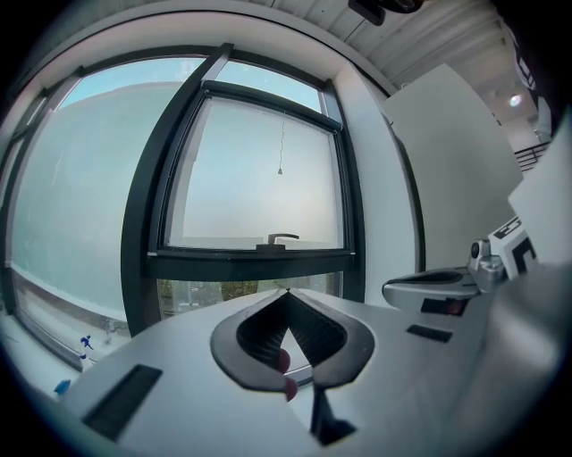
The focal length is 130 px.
What's the as-the-crow-flies distance from the bead at column 279, row 172 to the spot at column 382, row 273 in mm? Don't use digits.
Six hundred sixty-five millimetres.
At what distance from the camera does the bead at column 279, row 172 appear in mm? Don't use digits.
Five hundred ninety-five millimetres.
distance from camera to the spot at column 382, row 273 in mm? Don't use digits.
Five hundred nineteen millimetres.
Is the spot at column 271, row 228 in excess of 300 millimetres from the lens? Write 1 for yes and 0 for no.
1
Going by depth from the camera, is the spot at column 383, row 183 the nearer one relative to the spot at column 196, row 214? Write 1 for yes and 0 for no.
0
I want to know how far the spot at column 197, row 182 is from the camera. Measure in mm. Don't use digits.
Four hundred fifty-seven millimetres.
Depth estimate for the spot at column 237, row 258, please. Measure in mm. Don't use digits.
Four hundred thirty millimetres.
